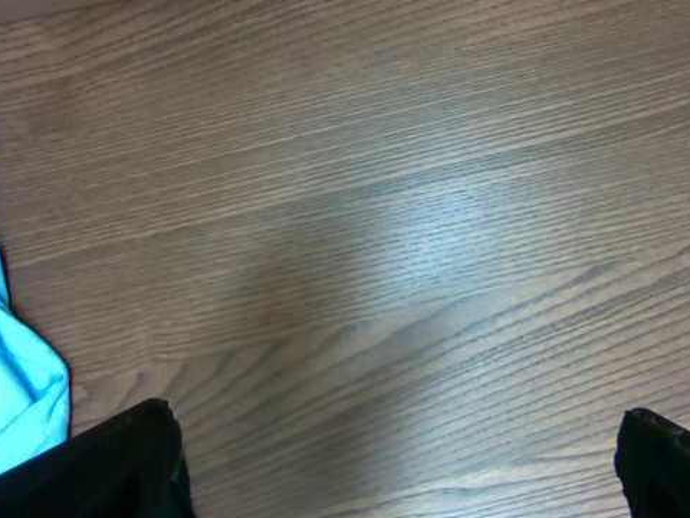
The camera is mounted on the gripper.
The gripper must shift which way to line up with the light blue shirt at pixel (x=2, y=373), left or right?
left
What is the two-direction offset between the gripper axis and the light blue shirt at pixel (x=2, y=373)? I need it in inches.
Aligning the claw with the light blue shirt at pixel (x=2, y=373) in gripper coordinates takes 9.8 inches to the left and 4.7 inches down.
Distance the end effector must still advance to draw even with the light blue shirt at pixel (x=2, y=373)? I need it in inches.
The light blue shirt at pixel (x=2, y=373) is 6.2 inches ahead.
